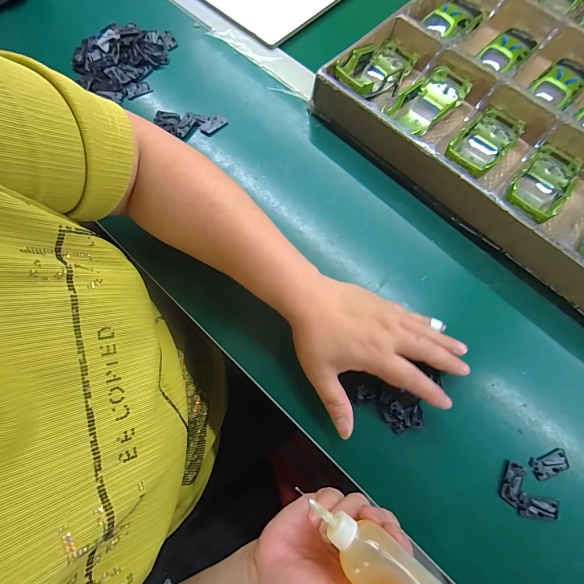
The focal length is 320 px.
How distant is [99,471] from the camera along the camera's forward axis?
0.651ft

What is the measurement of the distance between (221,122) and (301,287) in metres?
0.264

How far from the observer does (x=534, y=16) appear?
0.422 meters

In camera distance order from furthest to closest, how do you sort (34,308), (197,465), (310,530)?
(197,465) > (310,530) > (34,308)

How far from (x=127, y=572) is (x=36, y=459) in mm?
89

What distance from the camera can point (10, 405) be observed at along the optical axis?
171 millimetres

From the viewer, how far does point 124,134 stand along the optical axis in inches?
9.57

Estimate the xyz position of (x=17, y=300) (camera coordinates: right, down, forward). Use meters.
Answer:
(-0.156, 0.005, 0.186)

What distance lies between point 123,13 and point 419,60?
17.89 inches

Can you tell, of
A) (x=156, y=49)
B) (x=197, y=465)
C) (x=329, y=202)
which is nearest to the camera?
(x=197, y=465)

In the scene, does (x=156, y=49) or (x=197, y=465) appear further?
(x=156, y=49)

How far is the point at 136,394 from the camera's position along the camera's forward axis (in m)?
0.228

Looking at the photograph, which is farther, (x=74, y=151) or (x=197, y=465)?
(x=197, y=465)

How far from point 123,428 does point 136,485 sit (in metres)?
0.036

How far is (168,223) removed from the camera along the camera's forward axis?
0.958 feet

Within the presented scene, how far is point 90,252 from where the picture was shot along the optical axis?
0.753 ft

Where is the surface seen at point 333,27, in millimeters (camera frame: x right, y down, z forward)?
(65, -413, 500)

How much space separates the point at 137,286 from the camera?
0.861 ft

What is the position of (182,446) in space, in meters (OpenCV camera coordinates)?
(-0.084, 0.119, 0.252)

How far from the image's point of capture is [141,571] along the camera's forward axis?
204 millimetres

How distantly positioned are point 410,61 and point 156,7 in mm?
382

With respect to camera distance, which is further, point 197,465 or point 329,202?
point 329,202

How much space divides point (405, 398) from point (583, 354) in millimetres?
199
